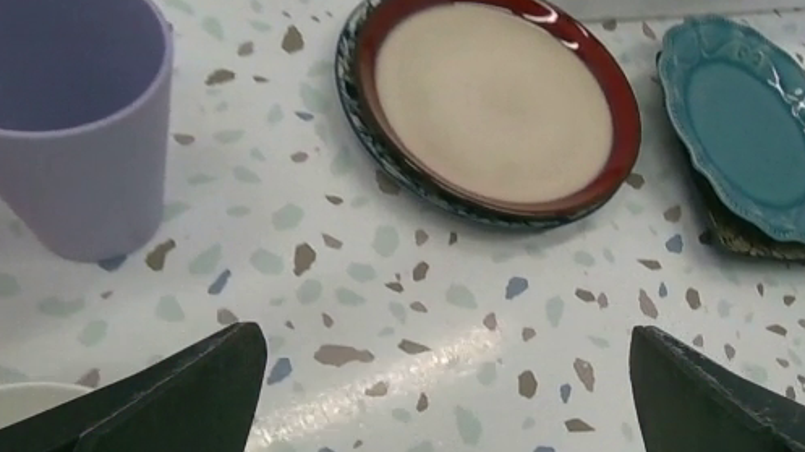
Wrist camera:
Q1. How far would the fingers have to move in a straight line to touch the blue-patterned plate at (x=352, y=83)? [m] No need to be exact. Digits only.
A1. 0.28

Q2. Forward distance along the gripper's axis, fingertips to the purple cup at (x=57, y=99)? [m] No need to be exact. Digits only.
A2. 0.16

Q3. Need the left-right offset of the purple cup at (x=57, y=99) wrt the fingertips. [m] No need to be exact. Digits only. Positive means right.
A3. -0.18

